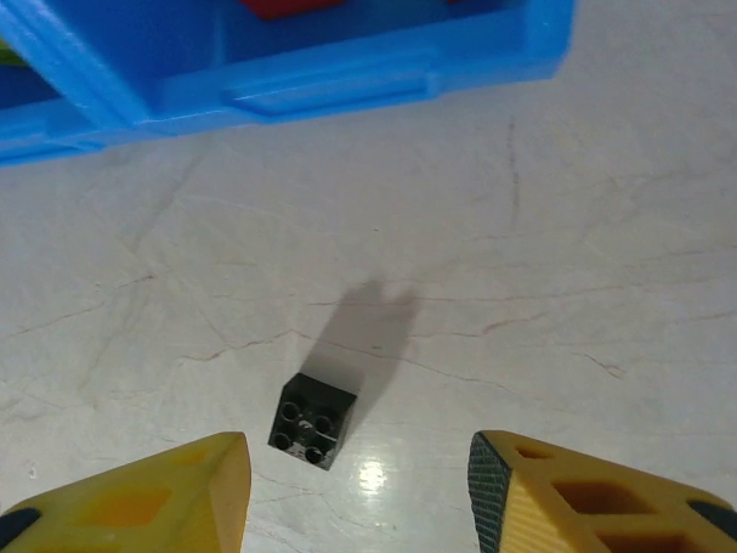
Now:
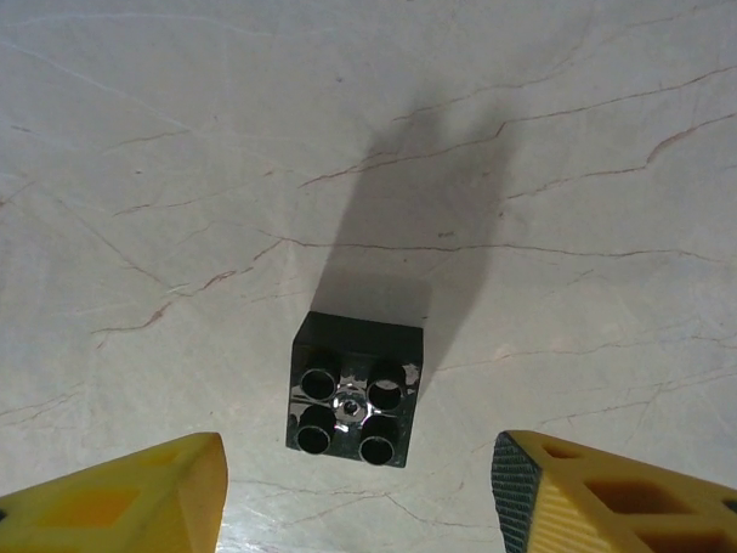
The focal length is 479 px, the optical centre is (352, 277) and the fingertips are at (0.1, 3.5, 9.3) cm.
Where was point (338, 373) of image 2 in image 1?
[302, 408]
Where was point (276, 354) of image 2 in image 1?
[273, 391]
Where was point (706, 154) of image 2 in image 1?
[512, 336]
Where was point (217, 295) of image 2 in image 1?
[250, 352]
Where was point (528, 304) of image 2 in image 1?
[415, 395]
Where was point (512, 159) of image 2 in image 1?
[415, 317]
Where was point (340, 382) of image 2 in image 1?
[303, 413]
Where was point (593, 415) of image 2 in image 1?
[445, 470]
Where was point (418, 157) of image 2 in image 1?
[368, 305]
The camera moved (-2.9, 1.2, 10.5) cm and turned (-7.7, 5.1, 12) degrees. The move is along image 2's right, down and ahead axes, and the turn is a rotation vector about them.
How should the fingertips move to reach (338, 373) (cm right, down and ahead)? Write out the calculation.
Same point in image 1: (302, 408)
Lens distortion: small
Without the rotation = (302, 408) rotated by (7.7, -5.1, -12) degrees = (282, 354)
Shift in x = 282 - 338 = -56 px
Pixels from centre = 282 - 352 = -70 px
Depth = (focal length · move right - pixels from centre · move ahead) / shift = (479 · (-2.9) - (-70) · 10.5) / (-56) = (-1389.1 - (-735)) / (-56) = -654.1 / (-56) = 11.7 cm
Right of the camera = (x - centre x) · depth / focal length = (338 - 352) · 11.7 / 479 = -0.3 cm
Down from the camera = (y - centre y) · depth / focal length = (373 - 277) · 11.7 / 479 = 2.3 cm
From the fingertips = (right, down, depth) - fingertips = (-0.3, 2.3, 11.7) - (0.1, 3.5, 9.3) = (-0.4, -1.2, 2.4) cm
Would closing now pinch that exact spot? no
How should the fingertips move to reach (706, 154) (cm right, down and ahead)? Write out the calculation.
Same point in image 1: (512, 336)
Lens distortion: small
Without the rotation = (512, 336) rotated by (7.7, -5.1, -12) degrees = (468, 242)
Shift in x = 468 - 706 = -238 px
Pixels from centre = 468 - 352 = 116 px
Depth = (focal length · move right - pixels from centre · move ahead) / shift = (479 · (-2.9) - 116 · 10.5) / (-238) = (-1389.1 - 1218) / (-238) = -2607.1 / (-238) = 11.0 cm
Right of the camera = (x - centre x) · depth / focal length = (706 - 352) · 11.0 / 479 = 8.1 cm
Down from the camera = (y - centre y) · depth / focal length = (154 - 277) · 11.0 / 479 = -2.8 cm
From the fingertips = (right, down, depth) - fingertips = (8.1, -2.8, 11.0) - (0.1, 3.5, 9.3) = (8.0, -6.3, 1.7) cm
Would closing now pinch that exact spot? no
